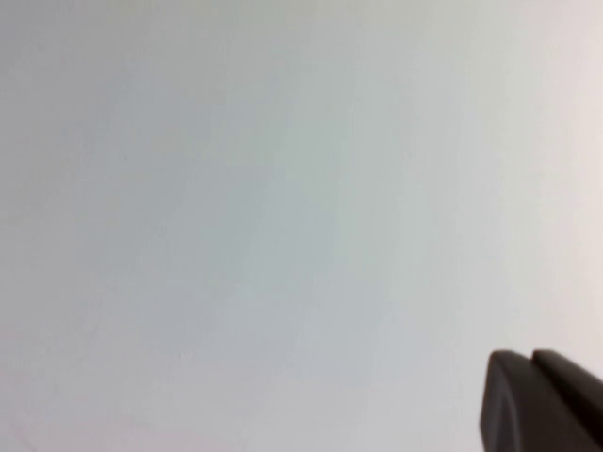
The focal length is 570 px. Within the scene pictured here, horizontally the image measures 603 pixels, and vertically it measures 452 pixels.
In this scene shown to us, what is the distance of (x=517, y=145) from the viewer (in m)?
0.560

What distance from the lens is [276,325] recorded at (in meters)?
0.557

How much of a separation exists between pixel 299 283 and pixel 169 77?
0.232m

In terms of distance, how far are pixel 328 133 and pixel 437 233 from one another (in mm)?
145

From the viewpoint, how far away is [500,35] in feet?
1.810

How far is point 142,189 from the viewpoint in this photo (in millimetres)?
547

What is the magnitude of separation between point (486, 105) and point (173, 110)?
0.300 metres

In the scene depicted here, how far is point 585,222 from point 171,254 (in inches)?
15.95

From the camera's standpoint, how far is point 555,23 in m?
0.553

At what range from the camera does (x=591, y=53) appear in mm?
557

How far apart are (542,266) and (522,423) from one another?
51.8 cm

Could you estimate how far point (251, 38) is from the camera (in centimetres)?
54.4

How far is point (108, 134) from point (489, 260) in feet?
1.268

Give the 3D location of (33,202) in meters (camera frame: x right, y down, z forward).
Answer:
(-0.251, -0.033, 0.545)

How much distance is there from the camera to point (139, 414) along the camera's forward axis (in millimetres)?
558

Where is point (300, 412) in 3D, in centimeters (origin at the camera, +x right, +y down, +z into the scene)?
(0.1, 17.2, 56.4)

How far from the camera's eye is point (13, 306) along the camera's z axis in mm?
547

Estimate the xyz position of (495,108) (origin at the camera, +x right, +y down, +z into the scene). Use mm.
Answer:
(189, -125, 557)
